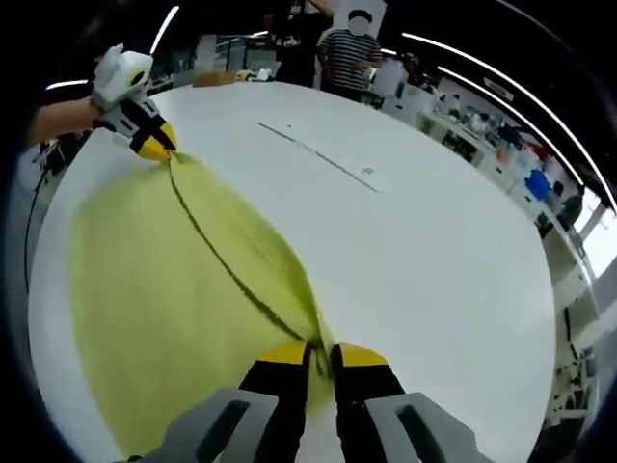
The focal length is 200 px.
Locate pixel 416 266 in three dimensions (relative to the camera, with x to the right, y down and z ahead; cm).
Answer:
(9.9, 1.8, 19.0)

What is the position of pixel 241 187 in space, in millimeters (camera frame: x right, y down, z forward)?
(-89, -70, 215)

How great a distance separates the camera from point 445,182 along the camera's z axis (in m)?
0.354

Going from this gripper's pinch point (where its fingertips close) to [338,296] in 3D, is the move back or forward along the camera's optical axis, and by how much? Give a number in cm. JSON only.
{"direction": "forward", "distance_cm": 2.7}

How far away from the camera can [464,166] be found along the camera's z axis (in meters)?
0.504

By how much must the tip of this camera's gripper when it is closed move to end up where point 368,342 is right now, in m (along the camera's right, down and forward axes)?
(0.025, 0.013, 0.007)

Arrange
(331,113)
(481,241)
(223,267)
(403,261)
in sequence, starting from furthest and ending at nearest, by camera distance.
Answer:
(331,113) → (481,241) → (403,261) → (223,267)

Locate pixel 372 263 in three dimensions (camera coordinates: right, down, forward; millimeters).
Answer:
(48, 14, 181)

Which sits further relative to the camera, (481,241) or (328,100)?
(328,100)

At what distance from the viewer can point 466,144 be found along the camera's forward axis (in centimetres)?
321.5

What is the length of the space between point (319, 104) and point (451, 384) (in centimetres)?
76.8

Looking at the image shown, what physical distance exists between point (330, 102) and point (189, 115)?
50.1cm

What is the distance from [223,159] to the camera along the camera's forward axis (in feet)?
0.820

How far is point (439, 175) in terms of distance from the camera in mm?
370

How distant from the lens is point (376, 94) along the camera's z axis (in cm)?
172.1

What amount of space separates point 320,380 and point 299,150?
12.05 inches

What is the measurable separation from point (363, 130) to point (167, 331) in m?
0.535

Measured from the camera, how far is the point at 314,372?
0.109 m

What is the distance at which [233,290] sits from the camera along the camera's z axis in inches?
5.11

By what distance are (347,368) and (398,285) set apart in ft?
0.362

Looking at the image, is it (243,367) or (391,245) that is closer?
(243,367)

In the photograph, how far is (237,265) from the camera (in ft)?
0.463

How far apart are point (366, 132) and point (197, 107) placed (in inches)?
20.93

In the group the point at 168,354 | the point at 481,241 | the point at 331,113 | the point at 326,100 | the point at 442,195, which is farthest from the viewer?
the point at 326,100

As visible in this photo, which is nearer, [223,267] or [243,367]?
[243,367]

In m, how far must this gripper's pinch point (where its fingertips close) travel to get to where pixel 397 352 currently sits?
0.053

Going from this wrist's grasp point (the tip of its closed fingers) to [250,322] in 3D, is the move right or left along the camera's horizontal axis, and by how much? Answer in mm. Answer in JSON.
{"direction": "left", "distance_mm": 55}
